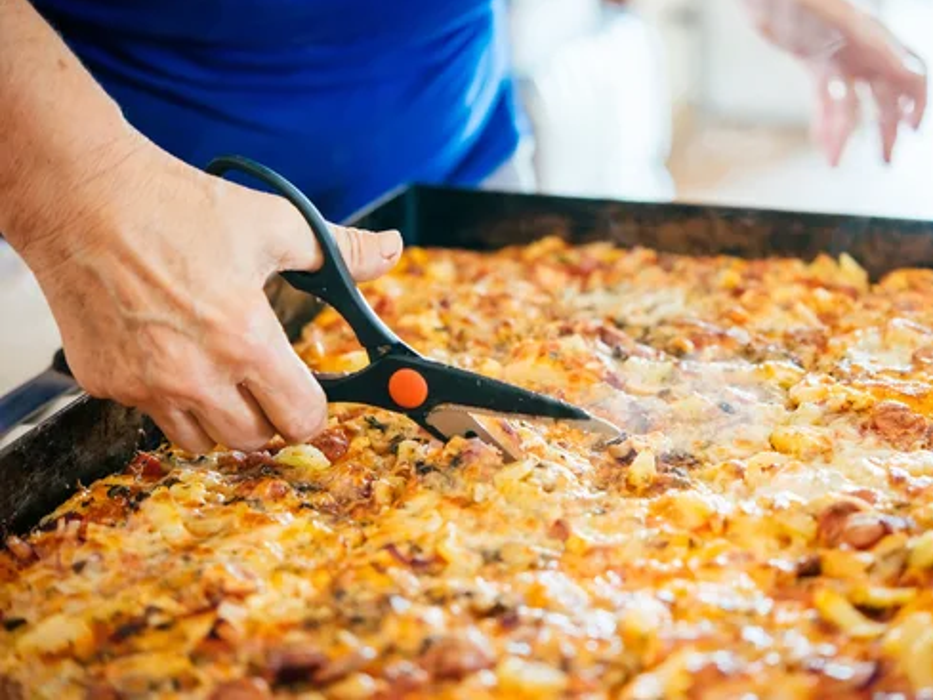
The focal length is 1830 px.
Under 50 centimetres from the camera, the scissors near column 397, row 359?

No.

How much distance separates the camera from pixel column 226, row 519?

Approximately 66.9 centimetres.

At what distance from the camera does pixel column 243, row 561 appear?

Approximately 63.9 centimetres.

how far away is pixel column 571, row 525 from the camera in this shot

Approximately 65.5 centimetres.

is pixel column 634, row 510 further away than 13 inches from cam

Yes.

